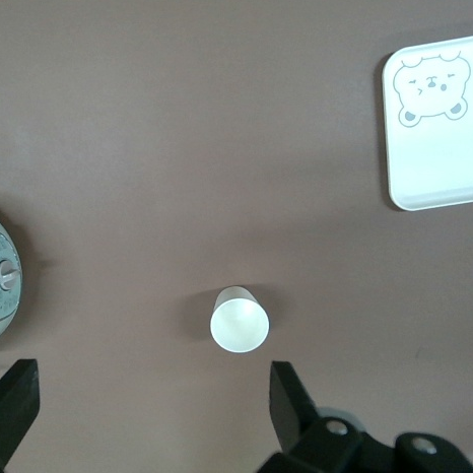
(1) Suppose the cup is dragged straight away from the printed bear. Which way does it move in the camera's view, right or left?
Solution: left
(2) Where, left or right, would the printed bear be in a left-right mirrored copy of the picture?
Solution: left
